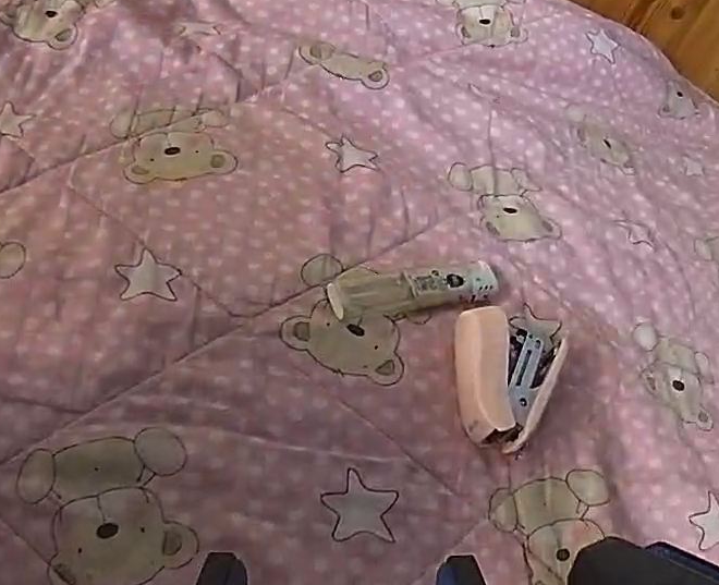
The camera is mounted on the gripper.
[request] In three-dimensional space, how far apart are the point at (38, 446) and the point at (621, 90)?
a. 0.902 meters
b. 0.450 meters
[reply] b
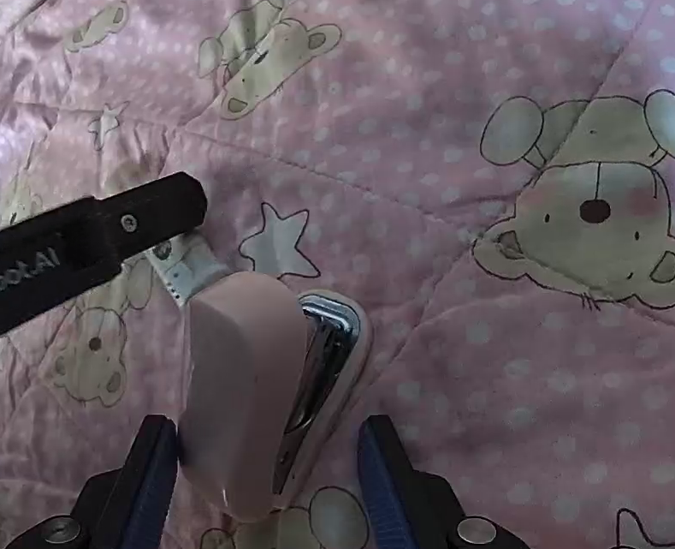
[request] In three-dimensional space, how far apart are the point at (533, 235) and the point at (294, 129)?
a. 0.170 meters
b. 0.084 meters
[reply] b
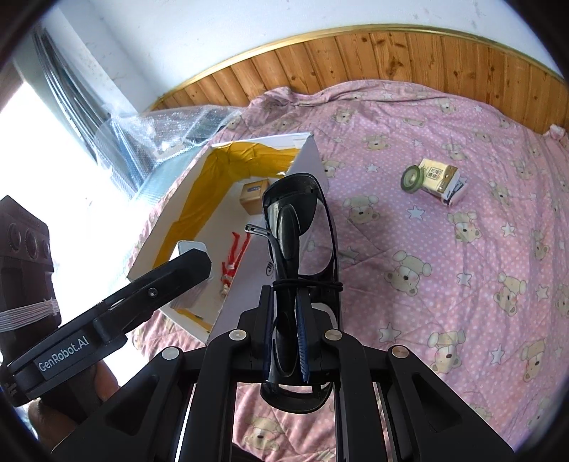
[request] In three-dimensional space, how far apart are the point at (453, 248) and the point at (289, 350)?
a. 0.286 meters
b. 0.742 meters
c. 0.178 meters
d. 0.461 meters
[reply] a
